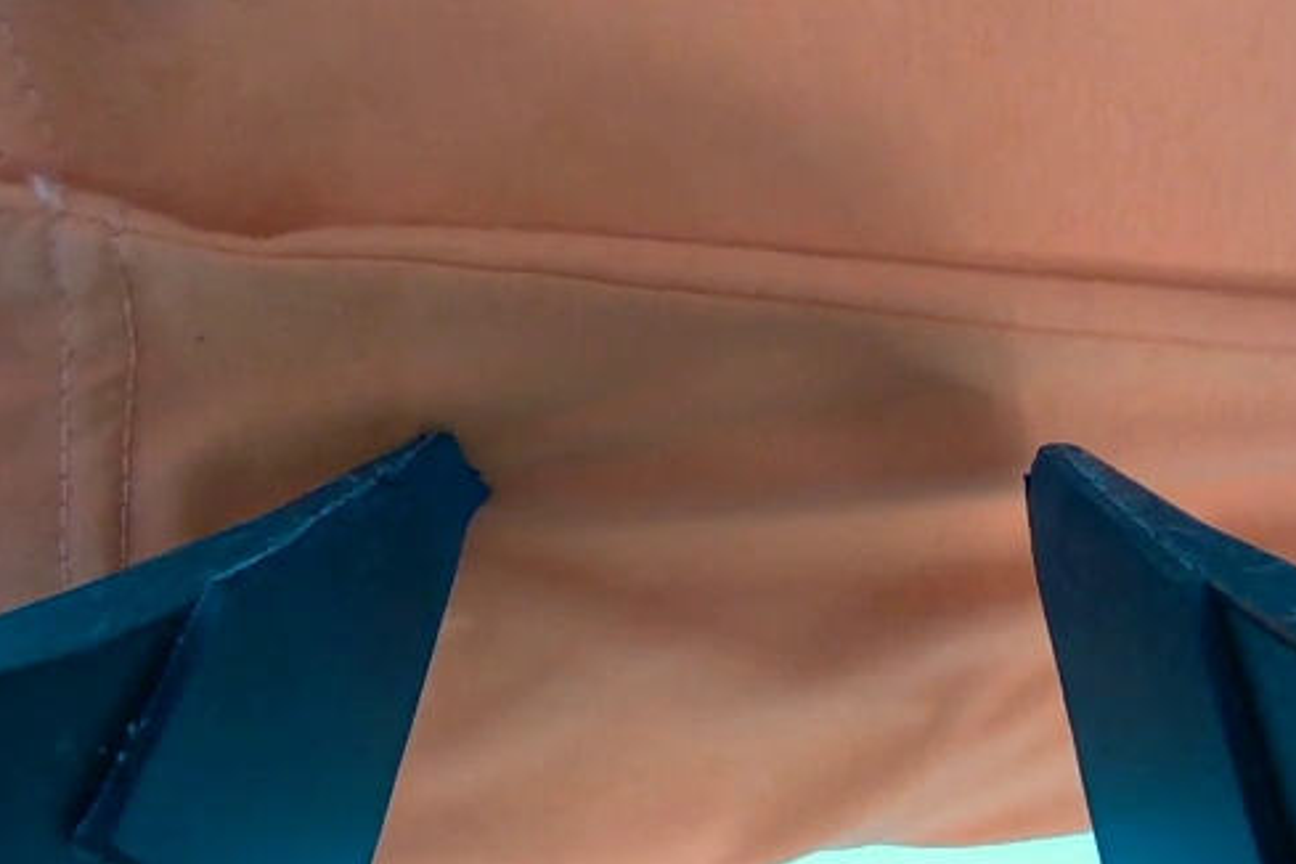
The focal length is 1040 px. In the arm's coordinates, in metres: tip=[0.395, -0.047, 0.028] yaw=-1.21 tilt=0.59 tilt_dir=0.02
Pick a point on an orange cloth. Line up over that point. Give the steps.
Orange cloth: at (754, 112)
Where the gripper would land: (730, 440)
Gap right in the picture ≈ 0.004 m
Gap up in the picture ≈ 0.049 m
Picture right, in the arm's axes = (cos(yaw), sin(yaw)) = (cos(-1.21), sin(-1.21)) = (0.353, -0.936)
Picture up, in the arm's axes = (-sin(yaw), cos(yaw)) = (0.936, 0.353)
Move = gap right · picture right + gap up · picture up = 0.004 · (0.353, -0.936) + 0.049 · (0.936, 0.353) = (0.047, 0.014) m
New position = tip + move = (0.395, -0.047) + (0.047, 0.014) = (0.442, -0.033) m
Distance to move = √(0.047² + 0.014²) = 0.049 m
Lined up before the move (within 0.02 m)? 0.049 ≥ 0.02, so no
